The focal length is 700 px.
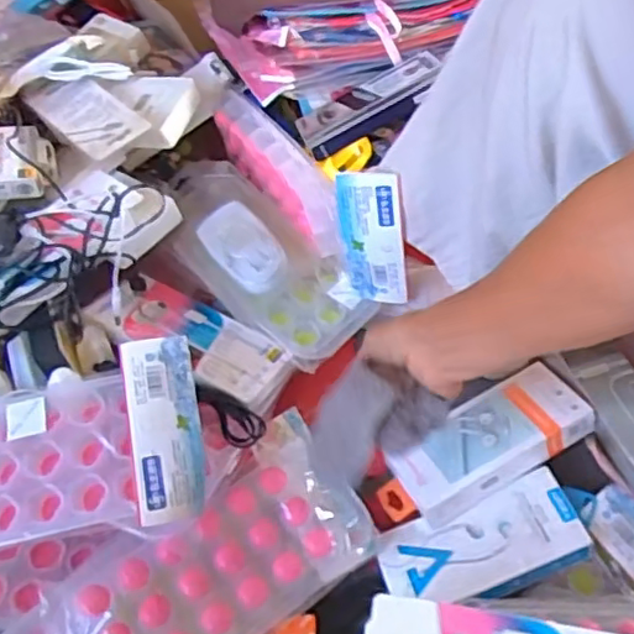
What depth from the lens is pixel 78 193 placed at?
687 millimetres

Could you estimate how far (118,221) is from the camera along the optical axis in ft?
2.144

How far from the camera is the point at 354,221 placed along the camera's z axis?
608mm

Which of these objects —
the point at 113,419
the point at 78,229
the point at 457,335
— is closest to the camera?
the point at 457,335

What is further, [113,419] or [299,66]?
[299,66]

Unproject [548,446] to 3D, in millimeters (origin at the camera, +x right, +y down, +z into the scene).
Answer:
(211, 117, 630)

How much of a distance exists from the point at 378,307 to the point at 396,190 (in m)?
0.144

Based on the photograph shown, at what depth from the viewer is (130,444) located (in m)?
0.585

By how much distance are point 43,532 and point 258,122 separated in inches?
15.86

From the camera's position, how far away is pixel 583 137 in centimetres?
37.3

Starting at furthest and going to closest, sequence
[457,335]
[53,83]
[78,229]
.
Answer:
[53,83]
[78,229]
[457,335]

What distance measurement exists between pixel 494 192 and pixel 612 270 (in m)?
0.153

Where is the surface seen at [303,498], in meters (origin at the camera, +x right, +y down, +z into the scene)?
(-0.009, 0.156, 0.628)

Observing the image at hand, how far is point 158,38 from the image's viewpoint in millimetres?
889

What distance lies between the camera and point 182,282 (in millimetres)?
732

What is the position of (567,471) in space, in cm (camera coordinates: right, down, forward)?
(23.0, 14.0, 63.3)

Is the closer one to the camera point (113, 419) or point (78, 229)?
point (113, 419)

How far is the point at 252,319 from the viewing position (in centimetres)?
69.1

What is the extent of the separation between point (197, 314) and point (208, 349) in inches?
2.04

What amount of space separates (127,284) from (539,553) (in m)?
0.452

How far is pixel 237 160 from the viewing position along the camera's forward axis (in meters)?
0.777

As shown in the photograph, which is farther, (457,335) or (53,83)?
(53,83)

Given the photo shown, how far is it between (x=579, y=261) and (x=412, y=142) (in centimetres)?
23.0
